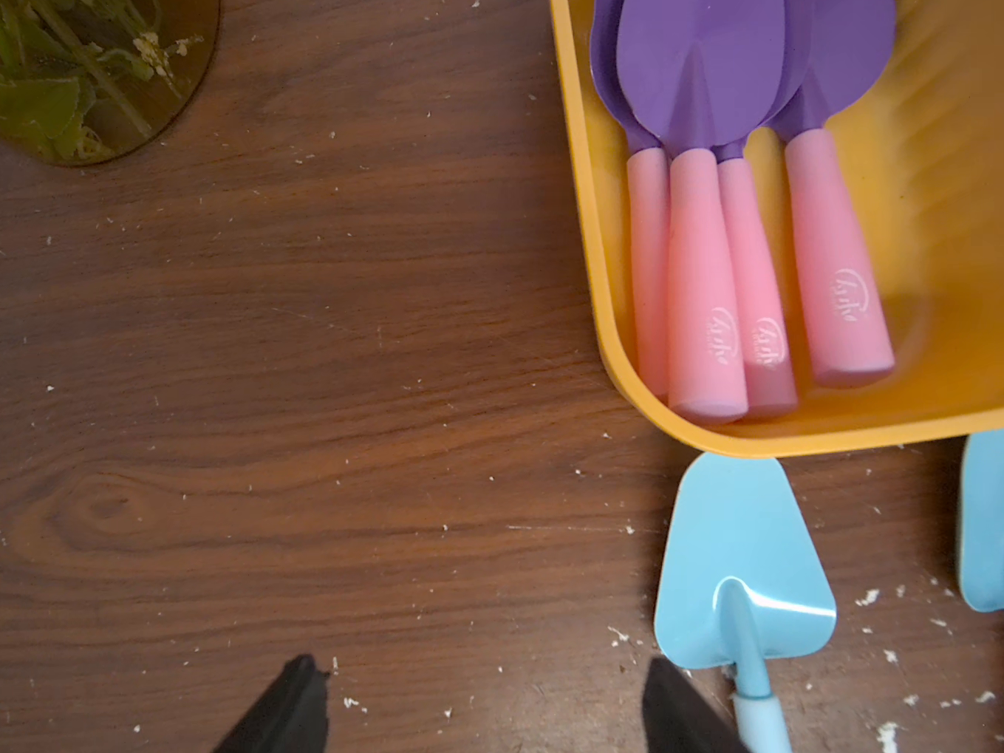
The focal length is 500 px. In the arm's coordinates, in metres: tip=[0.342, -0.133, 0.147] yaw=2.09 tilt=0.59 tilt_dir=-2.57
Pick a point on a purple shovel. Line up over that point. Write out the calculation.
Purple shovel: at (703, 9)
Going straight down, the gripper lands at: (486, 520)
Offset right in the image: about 0.091 m
Offset up in the image: about 0.196 m
Image right, in the arm's axes = (cos(yaw), sin(yaw)) = (cos(2.09), sin(2.09)) = (-0.496, 0.868)
Image up, in the arm's axes = (-sin(yaw), cos(yaw)) = (-0.868, -0.496)
Move = offset right * image right + offset up * image up = 0.091 * (-0.496, 0.868) + 0.196 * (-0.868, -0.496) = (-0.215, -0.018) m
New position = tip + move = (0.342, -0.133) + (-0.215, -0.018) = (0.127, -0.151) m
Distance to move = sqrt((-0.215)^2 + (-0.018)^2) = 0.216 m
Lined up already (within 0.02 m)? 0.216 >= 0.02, so no
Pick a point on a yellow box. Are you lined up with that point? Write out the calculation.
Yellow box: at (974, 141)
Going straight down, the gripper lands at: (486, 520)
Offset right in the image: about 0.191 m
Offset up in the image: about 0.141 m
Image right, in the arm's axes = (cos(yaw), sin(yaw)) = (cos(2.09), sin(2.09)) = (-0.496, 0.868)
Image up, in the arm's axes = (-sin(yaw), cos(yaw)) = (-0.868, -0.496)
Move = offset right * image right + offset up * image up = 0.191 * (-0.496, 0.868) + 0.141 * (-0.868, -0.496) = (-0.217, 0.096) m
New position = tip + move = (0.342, -0.133) + (-0.217, 0.096) = (0.125, -0.037) m
Distance to move = sqrt((-0.217)^2 + 0.096^2) = 0.237 m
Lined up (within 0.02 m)? 0.237 >= 0.02, so no
